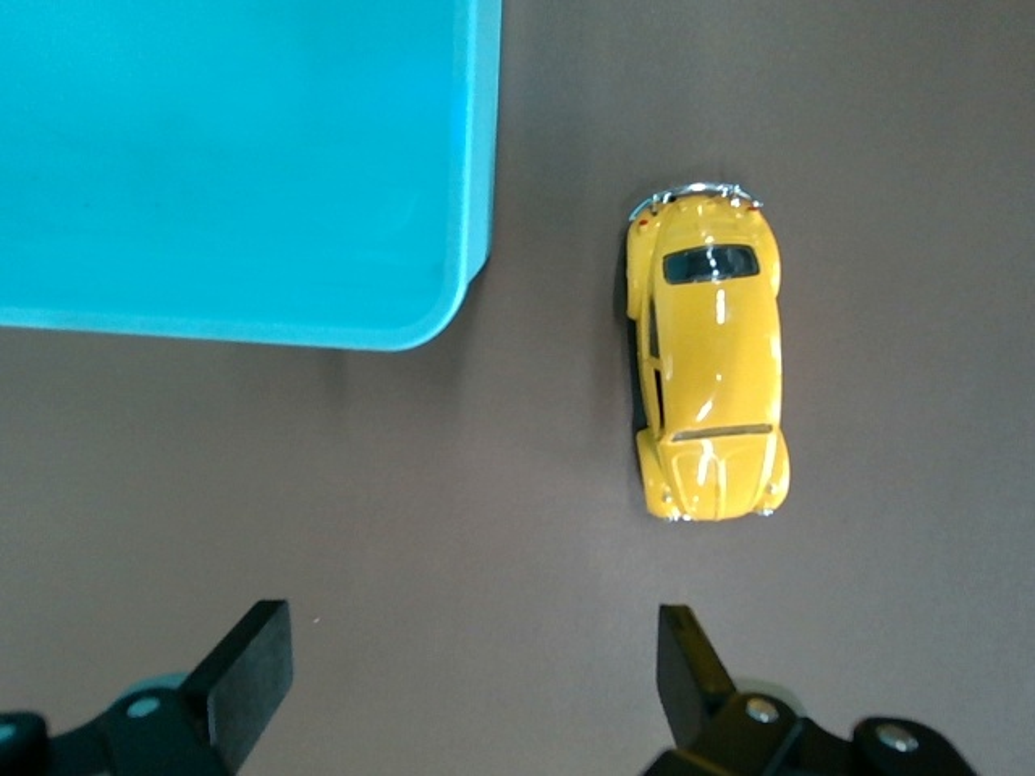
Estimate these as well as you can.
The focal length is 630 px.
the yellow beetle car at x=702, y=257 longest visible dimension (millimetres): 112
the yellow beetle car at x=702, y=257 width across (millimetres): 44
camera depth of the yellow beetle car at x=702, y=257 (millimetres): 190
